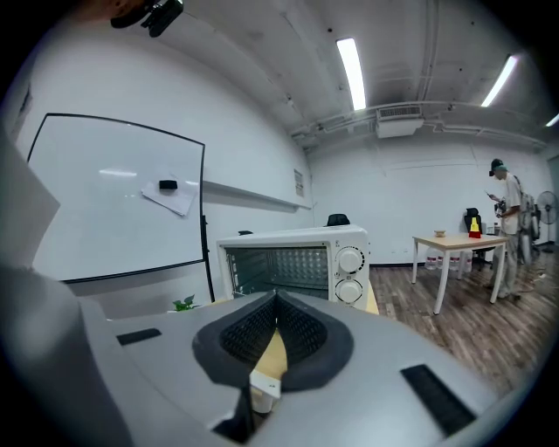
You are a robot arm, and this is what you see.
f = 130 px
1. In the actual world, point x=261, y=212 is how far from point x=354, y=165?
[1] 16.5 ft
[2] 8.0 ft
2
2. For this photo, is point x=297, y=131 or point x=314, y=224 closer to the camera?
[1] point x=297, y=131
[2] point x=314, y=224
1
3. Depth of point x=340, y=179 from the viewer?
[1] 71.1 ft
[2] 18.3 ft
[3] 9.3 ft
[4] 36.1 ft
3
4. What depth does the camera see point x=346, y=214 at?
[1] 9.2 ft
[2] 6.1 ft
1
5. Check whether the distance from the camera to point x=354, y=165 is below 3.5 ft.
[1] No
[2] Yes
1
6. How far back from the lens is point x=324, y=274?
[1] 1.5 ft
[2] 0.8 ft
1
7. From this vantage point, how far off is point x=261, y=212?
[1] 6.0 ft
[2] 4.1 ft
1
